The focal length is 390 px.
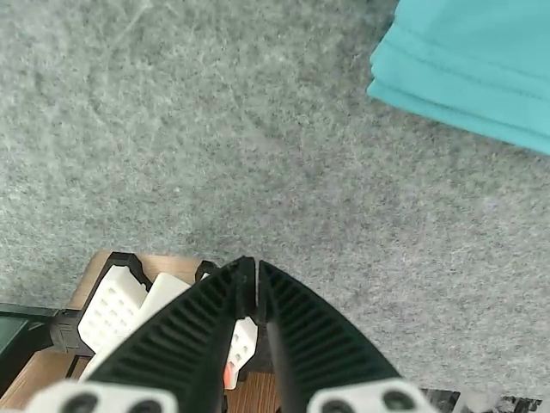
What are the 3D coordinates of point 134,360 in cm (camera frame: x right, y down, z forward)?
(-3.2, 3.3, 8.5)

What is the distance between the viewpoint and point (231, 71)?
171 millimetres

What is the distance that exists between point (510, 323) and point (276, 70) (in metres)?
0.197

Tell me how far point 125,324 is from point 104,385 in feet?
0.559

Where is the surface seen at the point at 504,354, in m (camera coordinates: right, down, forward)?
(0.138, 0.091, 0.242)

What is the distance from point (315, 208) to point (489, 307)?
0.119 m

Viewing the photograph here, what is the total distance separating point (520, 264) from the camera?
208mm

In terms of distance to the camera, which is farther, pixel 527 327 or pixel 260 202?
pixel 527 327

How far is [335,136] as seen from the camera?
181 mm

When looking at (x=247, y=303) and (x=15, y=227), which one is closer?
(x=247, y=303)

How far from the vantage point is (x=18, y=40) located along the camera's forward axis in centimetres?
17.1

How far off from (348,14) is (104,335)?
8.71 inches

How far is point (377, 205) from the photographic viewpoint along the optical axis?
0.649ft

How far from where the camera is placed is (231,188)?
200 mm

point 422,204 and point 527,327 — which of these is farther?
point 527,327

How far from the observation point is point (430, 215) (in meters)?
0.198

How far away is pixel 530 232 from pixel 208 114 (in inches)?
6.75

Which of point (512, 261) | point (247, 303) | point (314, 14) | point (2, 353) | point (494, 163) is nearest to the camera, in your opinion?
point (247, 303)

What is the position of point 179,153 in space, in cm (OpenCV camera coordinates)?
(-5.1, -2.6, 19.2)

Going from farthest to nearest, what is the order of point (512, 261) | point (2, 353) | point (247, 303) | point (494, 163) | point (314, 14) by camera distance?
point (2, 353), point (512, 261), point (494, 163), point (314, 14), point (247, 303)

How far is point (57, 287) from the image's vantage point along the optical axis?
0.806 feet

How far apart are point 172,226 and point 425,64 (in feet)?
0.490

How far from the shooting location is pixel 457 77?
0.442 ft
